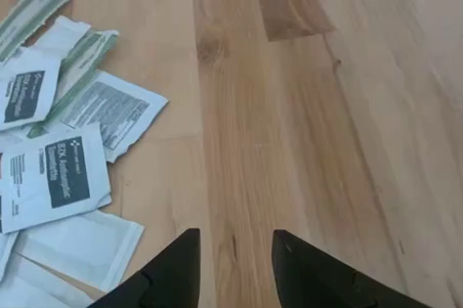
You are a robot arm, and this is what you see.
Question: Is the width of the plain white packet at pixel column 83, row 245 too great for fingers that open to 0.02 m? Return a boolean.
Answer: true

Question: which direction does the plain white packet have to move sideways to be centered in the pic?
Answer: right

